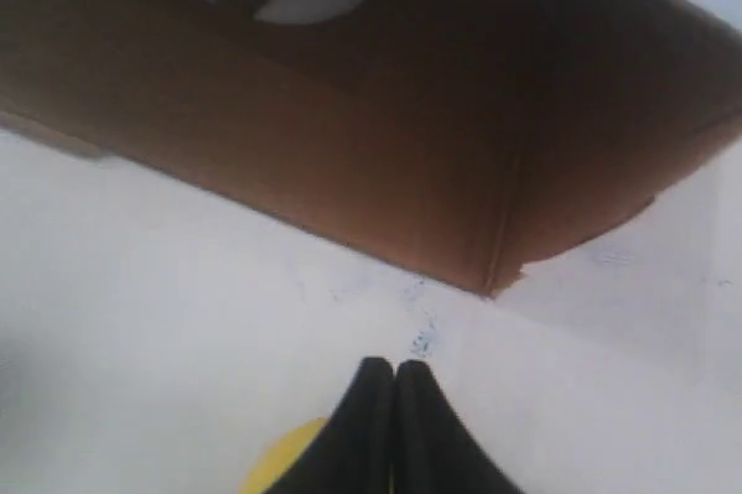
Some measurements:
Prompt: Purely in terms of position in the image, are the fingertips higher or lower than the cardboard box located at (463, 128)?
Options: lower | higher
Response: lower

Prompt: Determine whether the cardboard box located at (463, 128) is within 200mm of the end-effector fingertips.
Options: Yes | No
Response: Yes

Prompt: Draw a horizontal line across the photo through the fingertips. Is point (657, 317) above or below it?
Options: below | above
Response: above

